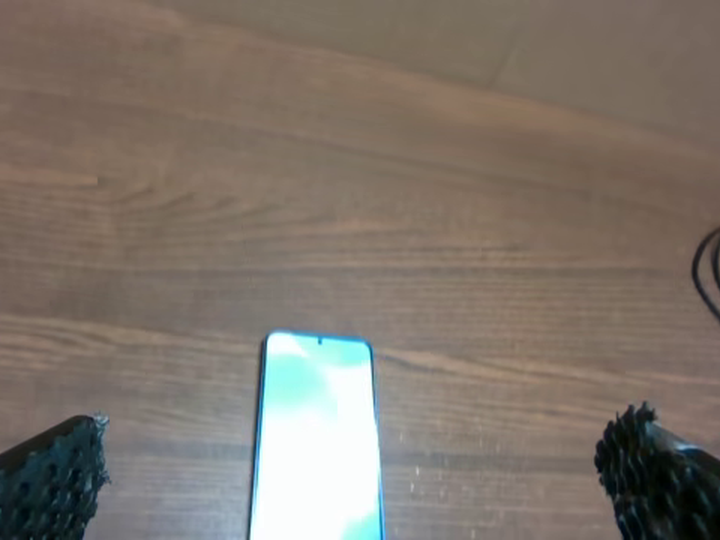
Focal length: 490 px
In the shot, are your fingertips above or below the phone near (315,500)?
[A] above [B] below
[A] above
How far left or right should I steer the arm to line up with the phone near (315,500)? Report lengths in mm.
Left: 13 millimeters
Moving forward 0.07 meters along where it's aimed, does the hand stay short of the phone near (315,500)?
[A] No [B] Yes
[B] Yes
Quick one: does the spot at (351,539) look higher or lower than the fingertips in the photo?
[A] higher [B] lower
[B] lower
